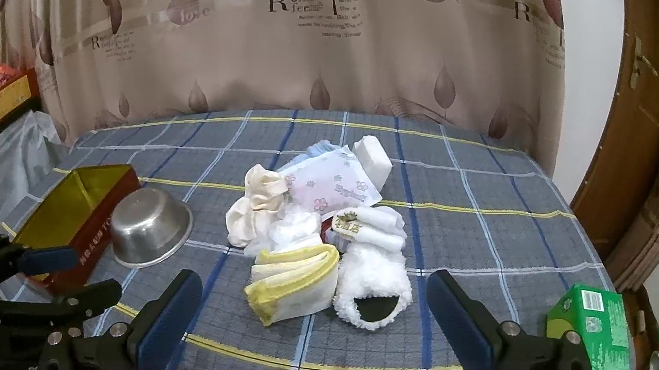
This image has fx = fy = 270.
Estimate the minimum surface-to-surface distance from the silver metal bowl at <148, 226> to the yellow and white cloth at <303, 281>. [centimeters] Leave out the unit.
14
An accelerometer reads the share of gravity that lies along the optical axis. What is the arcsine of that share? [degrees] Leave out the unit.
36
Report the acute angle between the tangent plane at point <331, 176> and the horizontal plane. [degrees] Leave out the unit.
21
